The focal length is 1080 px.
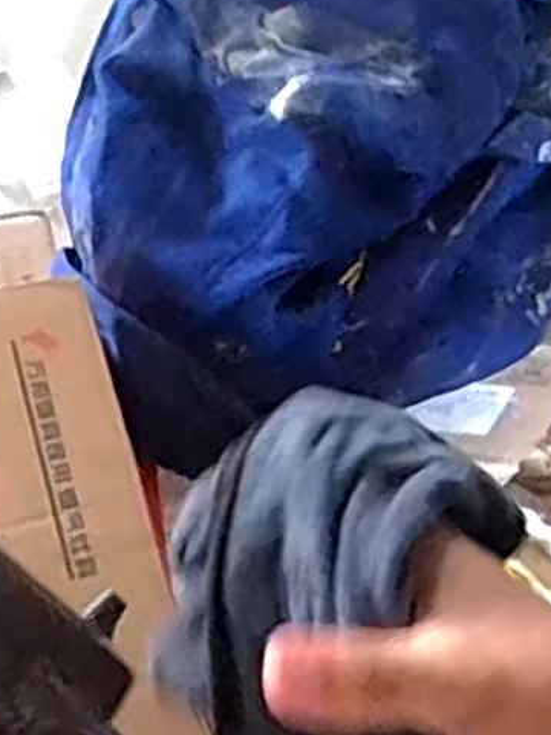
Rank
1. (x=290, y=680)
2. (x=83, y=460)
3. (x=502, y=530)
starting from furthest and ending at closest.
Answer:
(x=83, y=460)
(x=502, y=530)
(x=290, y=680)

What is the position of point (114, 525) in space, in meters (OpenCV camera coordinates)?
(-0.092, 0.090, 0.610)

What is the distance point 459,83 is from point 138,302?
0.941ft

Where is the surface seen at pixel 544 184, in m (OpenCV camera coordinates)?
(0.196, -0.134, 0.787)

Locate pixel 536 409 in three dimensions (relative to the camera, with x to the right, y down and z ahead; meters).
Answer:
(0.202, 0.032, 0.840)

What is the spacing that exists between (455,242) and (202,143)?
197mm

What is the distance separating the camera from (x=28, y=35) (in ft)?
6.46

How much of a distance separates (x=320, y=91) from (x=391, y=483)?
1.491 ft

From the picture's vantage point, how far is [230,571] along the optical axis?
36.3 cm

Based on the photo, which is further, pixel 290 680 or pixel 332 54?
pixel 332 54

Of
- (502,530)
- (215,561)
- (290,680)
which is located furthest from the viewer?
(502,530)

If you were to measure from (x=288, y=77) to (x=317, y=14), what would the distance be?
0.268 ft

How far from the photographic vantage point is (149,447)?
74.6 centimetres

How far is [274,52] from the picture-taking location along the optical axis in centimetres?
78.0

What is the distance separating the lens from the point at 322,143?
0.74 m

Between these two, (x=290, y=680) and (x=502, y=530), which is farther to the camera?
(x=502, y=530)

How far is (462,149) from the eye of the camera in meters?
0.78

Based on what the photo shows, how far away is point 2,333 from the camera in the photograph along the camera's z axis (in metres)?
0.65

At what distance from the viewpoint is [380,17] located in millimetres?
804

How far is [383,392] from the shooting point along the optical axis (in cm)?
75.1

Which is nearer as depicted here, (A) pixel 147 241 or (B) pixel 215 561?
(B) pixel 215 561

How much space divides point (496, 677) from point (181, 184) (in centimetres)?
50.8

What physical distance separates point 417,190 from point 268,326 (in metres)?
0.15
